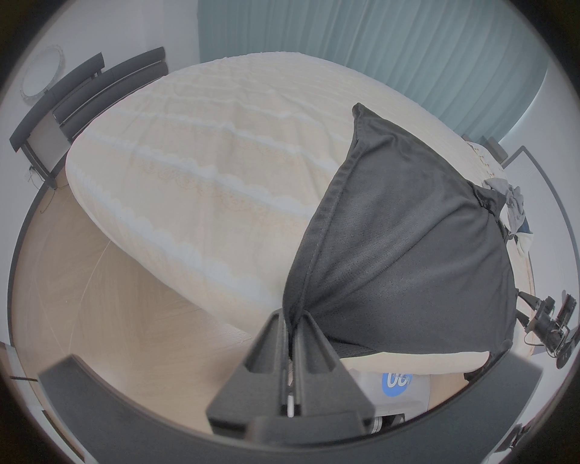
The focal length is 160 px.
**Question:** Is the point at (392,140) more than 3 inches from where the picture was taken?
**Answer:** Yep.

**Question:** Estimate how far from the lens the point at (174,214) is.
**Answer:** From the viewpoint of this photo, the point at (174,214) is 4.6 inches away.

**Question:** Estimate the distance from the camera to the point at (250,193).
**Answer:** The distance between the lens and the point at (250,193) is 5.4 inches.

